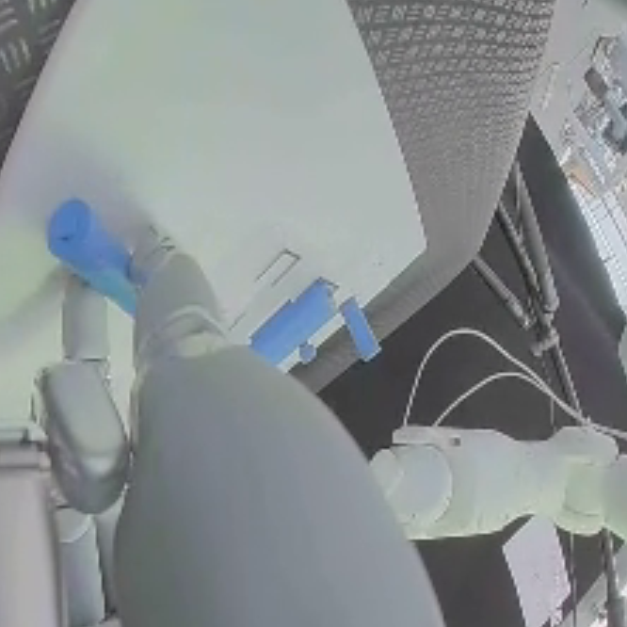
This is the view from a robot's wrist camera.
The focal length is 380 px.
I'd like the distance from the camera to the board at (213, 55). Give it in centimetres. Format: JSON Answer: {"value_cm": 8.7}
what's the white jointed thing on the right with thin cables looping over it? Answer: It looks like a robot arm.
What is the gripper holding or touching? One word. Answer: cylinder
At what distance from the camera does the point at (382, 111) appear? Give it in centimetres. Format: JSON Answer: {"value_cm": 15.9}
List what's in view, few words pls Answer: robot hand, blue parts, white surface, robot arm, cables, stand
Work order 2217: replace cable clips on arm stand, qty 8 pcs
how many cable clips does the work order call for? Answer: It calls for 8 pcs.
